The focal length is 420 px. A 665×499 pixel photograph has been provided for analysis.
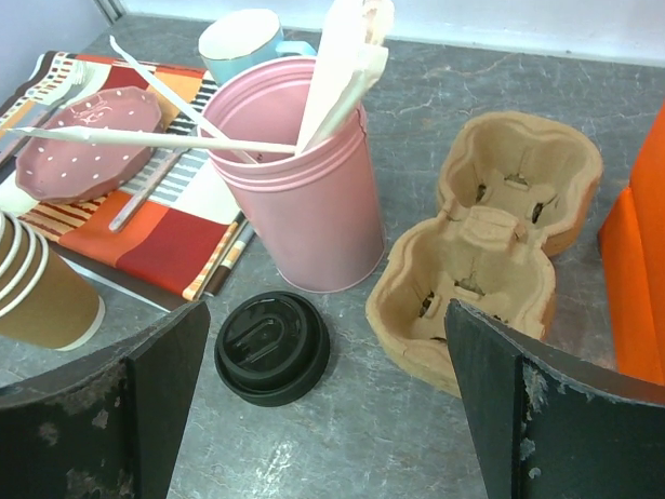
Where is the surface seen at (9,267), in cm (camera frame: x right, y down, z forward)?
(-22.9, 1.3, 29.6)

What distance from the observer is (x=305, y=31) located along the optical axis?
1.971 ft

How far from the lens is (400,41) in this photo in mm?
541

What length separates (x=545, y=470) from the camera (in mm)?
83

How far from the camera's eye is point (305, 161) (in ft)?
0.78

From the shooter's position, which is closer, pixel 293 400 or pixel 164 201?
pixel 293 400

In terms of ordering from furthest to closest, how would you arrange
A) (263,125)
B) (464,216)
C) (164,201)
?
1. (164,201)
2. (263,125)
3. (464,216)

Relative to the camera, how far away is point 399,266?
10.95 inches

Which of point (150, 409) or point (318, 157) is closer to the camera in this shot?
point (150, 409)

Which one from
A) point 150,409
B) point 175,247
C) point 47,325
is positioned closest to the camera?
point 150,409

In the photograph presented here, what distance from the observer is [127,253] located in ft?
1.39

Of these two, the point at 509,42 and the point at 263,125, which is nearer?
the point at 263,125

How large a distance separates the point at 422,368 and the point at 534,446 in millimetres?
163

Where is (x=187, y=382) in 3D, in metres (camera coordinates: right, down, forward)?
(-0.045, 0.041, 0.129)

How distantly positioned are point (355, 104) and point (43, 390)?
0.564ft

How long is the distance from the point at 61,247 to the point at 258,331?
283 millimetres

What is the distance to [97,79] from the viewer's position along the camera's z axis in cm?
64.1

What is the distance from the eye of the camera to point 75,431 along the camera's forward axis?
2.85 inches

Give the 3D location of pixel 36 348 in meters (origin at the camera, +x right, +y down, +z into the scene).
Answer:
(-0.279, 0.093, 0.394)

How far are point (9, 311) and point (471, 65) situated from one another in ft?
1.68

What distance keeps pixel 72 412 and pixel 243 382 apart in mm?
244

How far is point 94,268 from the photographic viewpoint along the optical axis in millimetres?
430

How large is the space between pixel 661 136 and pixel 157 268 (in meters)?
0.40
